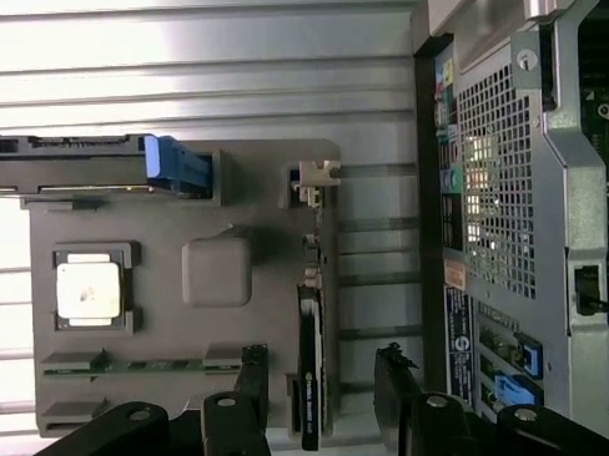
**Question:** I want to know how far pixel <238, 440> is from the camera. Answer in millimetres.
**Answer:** approximately 91 millimetres

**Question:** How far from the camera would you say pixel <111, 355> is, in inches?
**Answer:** approximately 13.8 inches

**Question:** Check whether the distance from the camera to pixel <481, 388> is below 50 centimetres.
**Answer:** yes

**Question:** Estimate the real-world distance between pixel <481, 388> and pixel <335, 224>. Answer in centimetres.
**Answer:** approximately 15.3 centimetres

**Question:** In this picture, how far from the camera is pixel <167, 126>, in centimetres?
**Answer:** approximately 35.4 centimetres

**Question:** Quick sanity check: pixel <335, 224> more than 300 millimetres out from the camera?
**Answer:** yes

